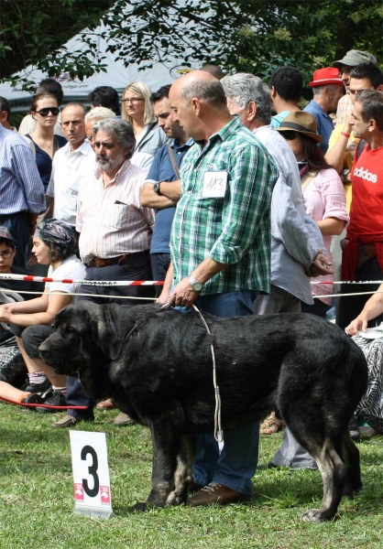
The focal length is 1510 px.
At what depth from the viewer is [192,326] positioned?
25.8ft

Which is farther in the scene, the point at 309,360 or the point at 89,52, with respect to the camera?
the point at 89,52

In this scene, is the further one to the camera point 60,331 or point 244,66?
point 244,66

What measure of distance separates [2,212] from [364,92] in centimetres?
488

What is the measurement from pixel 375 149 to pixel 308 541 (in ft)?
17.4

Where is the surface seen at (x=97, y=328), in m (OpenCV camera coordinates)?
(-0.50, 0.29, 7.99)

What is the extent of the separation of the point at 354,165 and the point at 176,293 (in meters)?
4.57

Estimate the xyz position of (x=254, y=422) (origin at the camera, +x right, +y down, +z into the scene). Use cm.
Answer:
(34, 80, 812)

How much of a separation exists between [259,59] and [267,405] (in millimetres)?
14357

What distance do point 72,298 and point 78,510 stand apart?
18.2 ft

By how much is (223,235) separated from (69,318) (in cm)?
96

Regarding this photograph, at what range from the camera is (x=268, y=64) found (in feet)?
70.3

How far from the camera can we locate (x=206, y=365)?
7.79m

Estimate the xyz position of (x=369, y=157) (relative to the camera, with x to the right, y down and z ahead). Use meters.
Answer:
(1.40, -0.92, 11.82)

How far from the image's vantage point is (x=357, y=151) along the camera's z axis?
40.8ft

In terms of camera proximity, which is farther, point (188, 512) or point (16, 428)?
point (16, 428)

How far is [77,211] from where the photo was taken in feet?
44.1

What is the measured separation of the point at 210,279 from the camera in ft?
26.6

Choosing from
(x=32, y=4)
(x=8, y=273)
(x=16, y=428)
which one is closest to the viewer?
(x=16, y=428)

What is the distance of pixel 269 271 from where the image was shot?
838 centimetres

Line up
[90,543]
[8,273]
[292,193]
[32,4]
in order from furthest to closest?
1. [32,4]
2. [8,273]
3. [292,193]
4. [90,543]

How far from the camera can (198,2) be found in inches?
889

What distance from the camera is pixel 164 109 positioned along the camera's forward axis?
12799 mm
